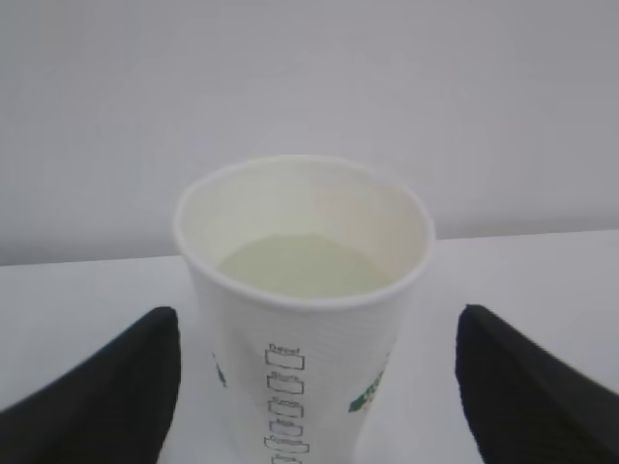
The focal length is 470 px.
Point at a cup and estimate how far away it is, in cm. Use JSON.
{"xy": [305, 329], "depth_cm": 12.8}
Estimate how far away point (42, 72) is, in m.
0.266
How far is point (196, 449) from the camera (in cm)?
21.3
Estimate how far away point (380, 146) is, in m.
0.326
